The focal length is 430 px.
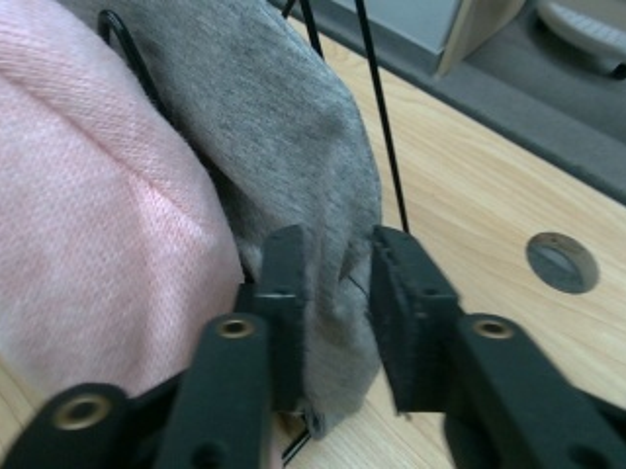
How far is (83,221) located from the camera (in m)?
0.090

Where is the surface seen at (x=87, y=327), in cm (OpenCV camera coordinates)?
(-5.2, 2.1, 9.5)

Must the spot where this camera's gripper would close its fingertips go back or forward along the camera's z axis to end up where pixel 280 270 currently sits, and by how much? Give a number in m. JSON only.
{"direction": "back", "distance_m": 0.030}

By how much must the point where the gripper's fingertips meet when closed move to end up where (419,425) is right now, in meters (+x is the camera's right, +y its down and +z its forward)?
(0.051, 0.095, 0.114)

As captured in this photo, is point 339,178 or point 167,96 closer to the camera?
point 339,178

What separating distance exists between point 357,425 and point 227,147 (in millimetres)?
166

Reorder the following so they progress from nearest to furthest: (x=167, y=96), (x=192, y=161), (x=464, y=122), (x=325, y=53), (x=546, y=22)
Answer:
(x=192, y=161) → (x=167, y=96) → (x=464, y=122) → (x=325, y=53) → (x=546, y=22)

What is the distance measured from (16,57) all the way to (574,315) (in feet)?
1.008

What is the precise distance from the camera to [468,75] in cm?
142.6

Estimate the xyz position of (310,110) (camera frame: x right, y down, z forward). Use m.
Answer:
(-0.001, -0.030, 0.102)

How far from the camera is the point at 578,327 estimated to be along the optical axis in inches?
10.58

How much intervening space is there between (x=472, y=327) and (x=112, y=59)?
8.2cm

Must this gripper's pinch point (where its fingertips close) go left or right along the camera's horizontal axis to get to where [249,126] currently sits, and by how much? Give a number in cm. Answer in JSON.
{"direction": "left", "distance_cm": 2.3}

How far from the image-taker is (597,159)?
4.056 ft

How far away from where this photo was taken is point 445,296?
0.252 feet

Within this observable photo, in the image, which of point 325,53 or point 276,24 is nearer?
point 276,24

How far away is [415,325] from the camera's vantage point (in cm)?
7.7

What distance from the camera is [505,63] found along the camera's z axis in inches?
58.16

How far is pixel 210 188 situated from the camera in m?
0.091

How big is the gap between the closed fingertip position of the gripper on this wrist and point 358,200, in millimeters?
17

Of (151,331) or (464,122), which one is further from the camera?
(464,122)

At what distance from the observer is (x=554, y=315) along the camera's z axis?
0.892ft

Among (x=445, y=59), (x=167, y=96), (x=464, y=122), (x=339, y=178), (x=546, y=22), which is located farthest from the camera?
(x=546, y=22)

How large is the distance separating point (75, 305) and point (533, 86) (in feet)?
5.279

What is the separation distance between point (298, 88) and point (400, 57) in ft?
4.894

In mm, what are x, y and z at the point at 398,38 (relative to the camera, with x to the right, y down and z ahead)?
(282, -654, 1416)
